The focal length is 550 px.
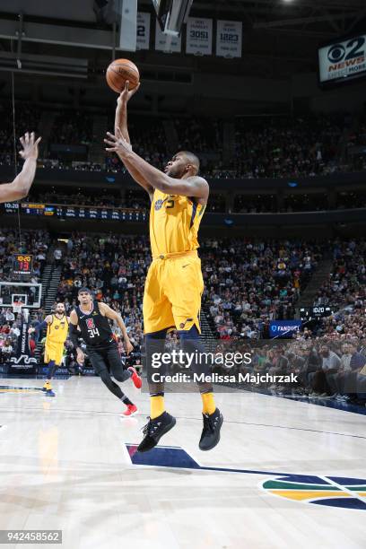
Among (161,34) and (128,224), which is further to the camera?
(128,224)

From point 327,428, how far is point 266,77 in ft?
103

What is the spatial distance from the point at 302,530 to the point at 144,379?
14406mm

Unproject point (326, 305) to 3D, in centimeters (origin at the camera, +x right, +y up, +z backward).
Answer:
(599, -129, -2312)

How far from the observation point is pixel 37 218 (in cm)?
3181

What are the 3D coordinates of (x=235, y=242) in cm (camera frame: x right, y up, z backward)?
(316, 192, -3325)

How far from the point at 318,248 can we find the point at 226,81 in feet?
41.5

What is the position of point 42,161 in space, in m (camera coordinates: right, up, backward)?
(-8.11, 6.56, -31.94)

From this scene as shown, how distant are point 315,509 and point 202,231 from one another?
30.7 meters

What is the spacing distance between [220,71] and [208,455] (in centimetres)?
3339

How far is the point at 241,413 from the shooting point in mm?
9969

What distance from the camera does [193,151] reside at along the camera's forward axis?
115ft

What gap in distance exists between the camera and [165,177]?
4.03 meters

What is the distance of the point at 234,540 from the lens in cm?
290

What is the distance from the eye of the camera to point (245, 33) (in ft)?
107

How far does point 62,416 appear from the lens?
28.4 feet

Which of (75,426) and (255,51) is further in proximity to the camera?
(255,51)

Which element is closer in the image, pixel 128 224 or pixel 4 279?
pixel 4 279

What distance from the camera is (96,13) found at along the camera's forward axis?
1322cm

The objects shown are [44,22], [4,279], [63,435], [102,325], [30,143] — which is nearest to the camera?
[30,143]

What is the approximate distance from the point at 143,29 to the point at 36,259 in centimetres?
1242

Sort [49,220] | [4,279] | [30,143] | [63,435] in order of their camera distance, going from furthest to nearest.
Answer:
1. [49,220]
2. [4,279]
3. [63,435]
4. [30,143]

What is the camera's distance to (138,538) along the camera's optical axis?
9.49 ft
